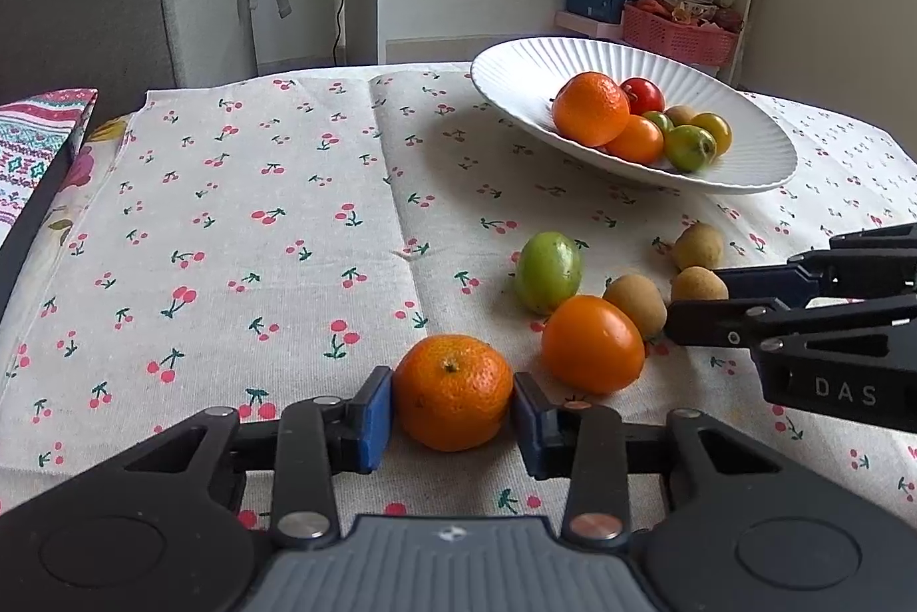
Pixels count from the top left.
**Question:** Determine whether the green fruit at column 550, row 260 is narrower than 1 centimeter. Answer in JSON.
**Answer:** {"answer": false}

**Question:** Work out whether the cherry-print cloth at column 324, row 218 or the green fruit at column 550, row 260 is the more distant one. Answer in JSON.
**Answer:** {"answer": "cherry-print cloth"}

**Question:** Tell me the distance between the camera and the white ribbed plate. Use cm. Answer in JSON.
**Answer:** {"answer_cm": 30.9}

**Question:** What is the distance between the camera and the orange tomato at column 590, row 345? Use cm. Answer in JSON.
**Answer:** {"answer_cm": 15.8}

